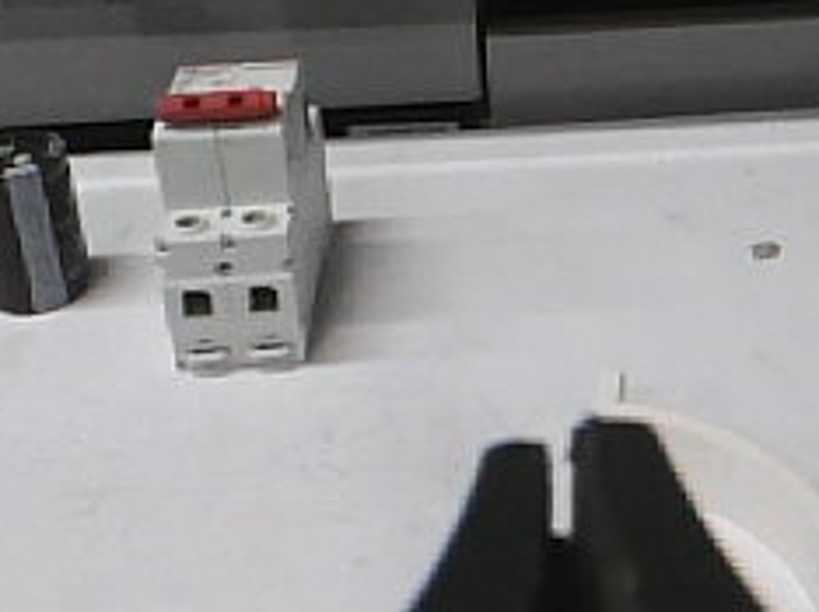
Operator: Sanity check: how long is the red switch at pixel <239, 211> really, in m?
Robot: 0.081 metres
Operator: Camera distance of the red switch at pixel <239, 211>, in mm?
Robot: 455 millimetres
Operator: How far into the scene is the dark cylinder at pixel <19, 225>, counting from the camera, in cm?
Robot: 47.8 centimetres
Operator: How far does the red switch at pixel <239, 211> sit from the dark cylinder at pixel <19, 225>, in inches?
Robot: 2.7 inches
